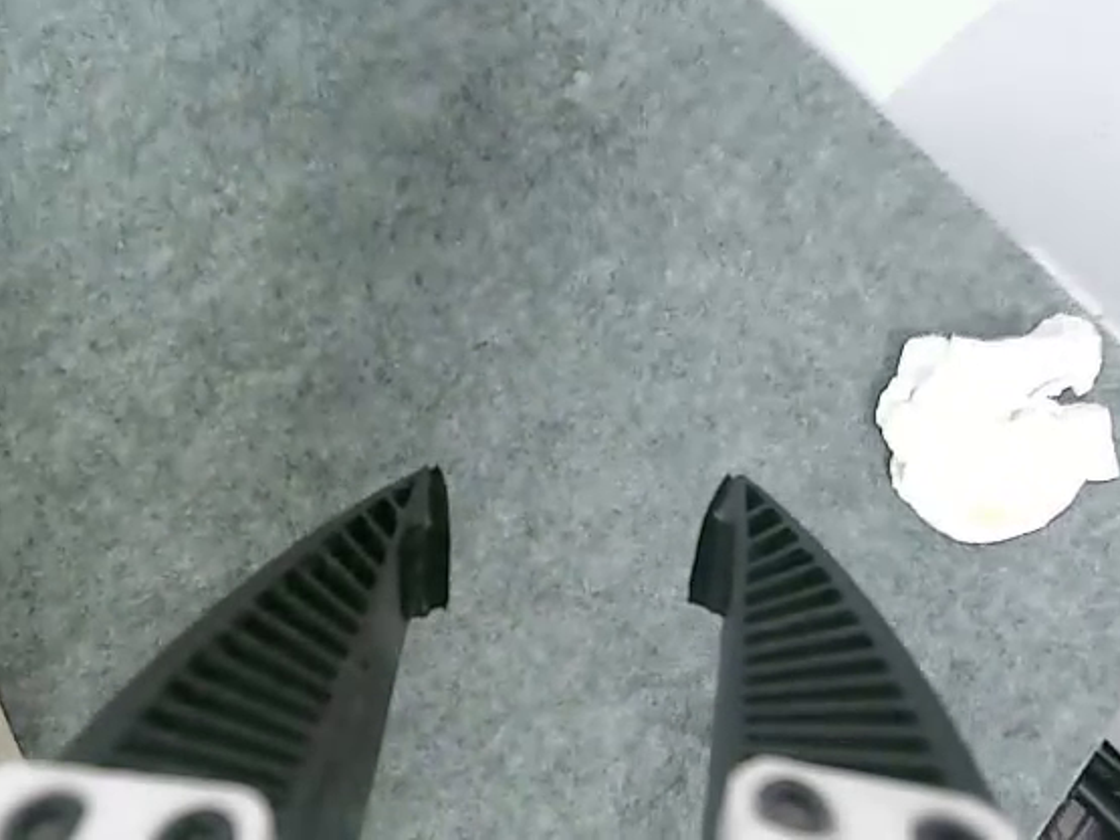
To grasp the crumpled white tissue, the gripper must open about 7.4 centimeters.
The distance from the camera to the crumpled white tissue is 29.3 centimeters.
